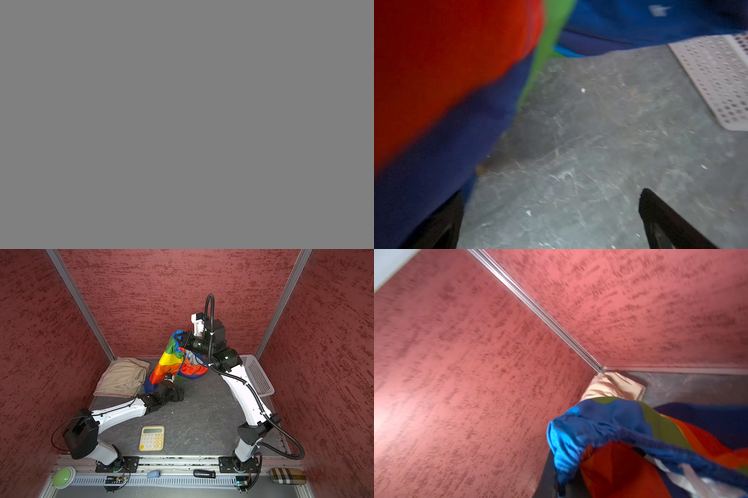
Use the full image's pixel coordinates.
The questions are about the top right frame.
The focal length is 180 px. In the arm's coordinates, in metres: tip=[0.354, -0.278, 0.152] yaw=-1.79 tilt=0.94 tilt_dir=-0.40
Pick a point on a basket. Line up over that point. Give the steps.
Basket: at (726, 79)
Going straight down, the gripper lands at: (522, 195)
Offset right in the picture ≈ 0.340 m
Offset up in the picture ≈ 0.169 m
Picture right, in the arm's axes = (cos(yaw), sin(yaw)) = (cos(-1.79), sin(-1.79)) = (-0.217, -0.976)
Picture up, in the arm's axes = (-sin(yaw), cos(yaw)) = (0.976, -0.217)
Move = offset right × picture right + offset up × picture up = 0.340 × (-0.217, -0.976) + 0.169 × (0.976, -0.217) = (0.091, -0.369) m
Goal = tip + move = (0.354, -0.278) + (0.091, -0.369) = (0.445, -0.647) m
Length of the move = √(0.091² + (-0.369)²) = 0.380 m
Already lined up (within 0.02 m)? 0.380 ≥ 0.02, so no
